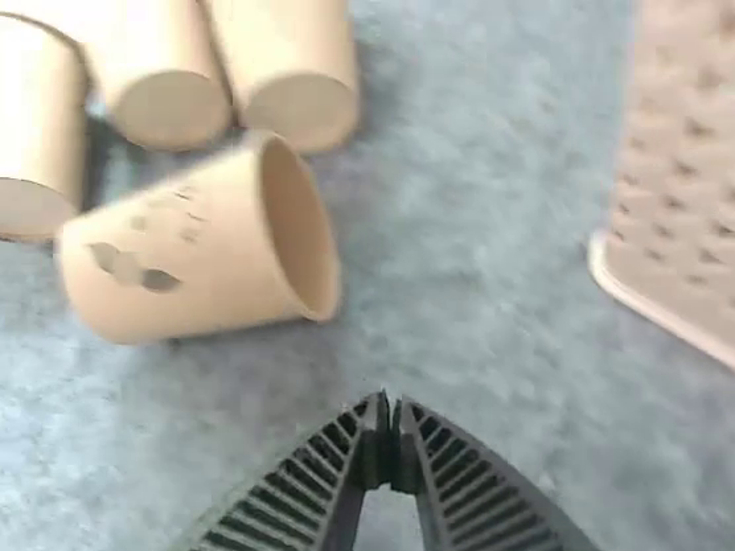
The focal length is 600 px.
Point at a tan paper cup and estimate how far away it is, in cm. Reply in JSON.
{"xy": [225, 247], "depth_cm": 19.4}
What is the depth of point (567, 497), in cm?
21.6
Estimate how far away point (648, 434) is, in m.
0.221
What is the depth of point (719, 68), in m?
0.136
